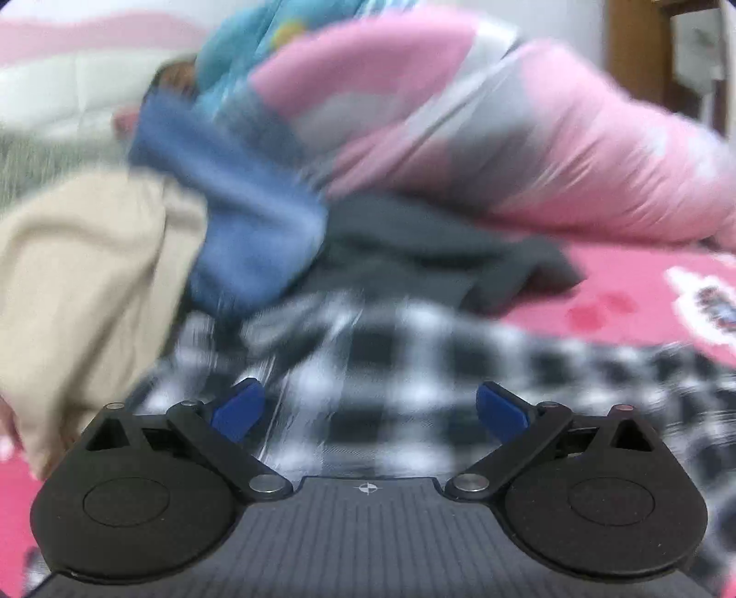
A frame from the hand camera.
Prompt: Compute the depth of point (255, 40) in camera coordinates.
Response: about 43.1cm

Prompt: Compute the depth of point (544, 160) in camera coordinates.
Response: about 36.8cm

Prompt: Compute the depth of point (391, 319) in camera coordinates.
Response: about 24.8cm

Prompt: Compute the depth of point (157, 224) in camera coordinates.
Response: about 20.5cm

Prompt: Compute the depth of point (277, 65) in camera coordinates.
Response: about 36.1cm

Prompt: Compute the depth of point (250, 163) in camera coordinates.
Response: about 31.5cm

